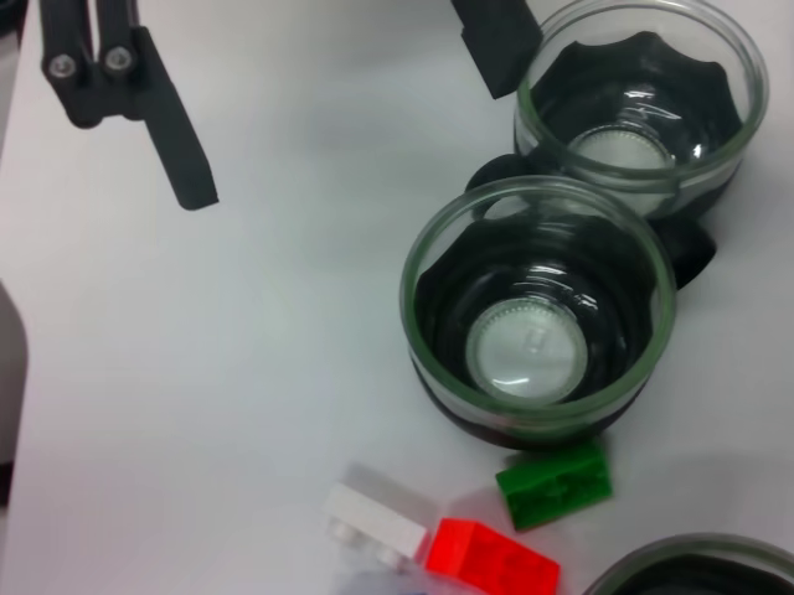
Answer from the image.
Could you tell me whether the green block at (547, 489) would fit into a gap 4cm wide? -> yes
